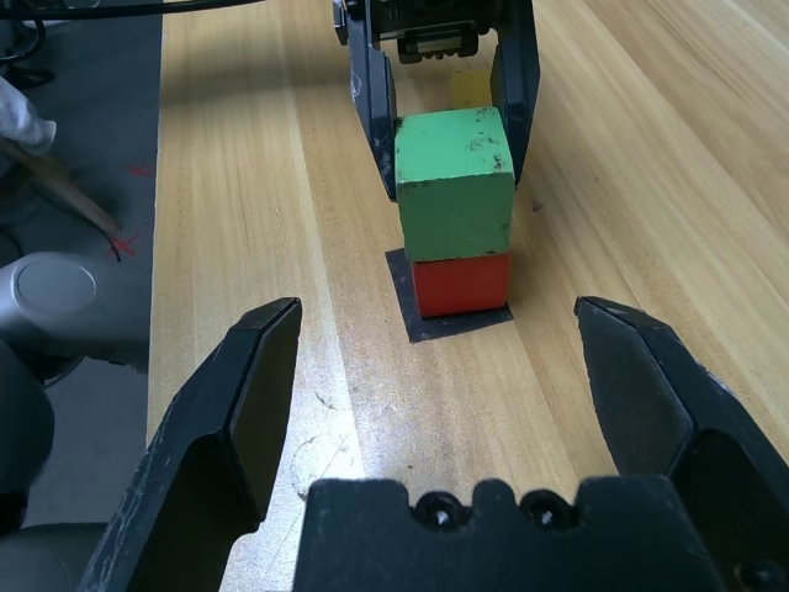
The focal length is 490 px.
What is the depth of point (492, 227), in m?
0.179
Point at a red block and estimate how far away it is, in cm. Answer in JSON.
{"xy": [459, 281], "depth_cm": 20.3}
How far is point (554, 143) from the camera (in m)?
0.277
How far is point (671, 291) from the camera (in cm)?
22.0
